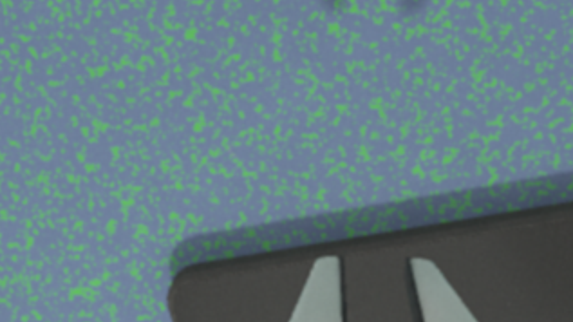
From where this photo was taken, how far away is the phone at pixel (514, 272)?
7.1 in.
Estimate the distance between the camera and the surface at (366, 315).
7.4 in.
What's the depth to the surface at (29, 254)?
7.7 in.
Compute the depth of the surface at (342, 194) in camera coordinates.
7.3 in.
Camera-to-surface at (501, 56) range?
6.6 in.
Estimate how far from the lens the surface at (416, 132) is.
7.0 in.
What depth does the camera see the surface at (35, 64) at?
7.0 in.
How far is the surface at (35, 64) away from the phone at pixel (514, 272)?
5.5 in.
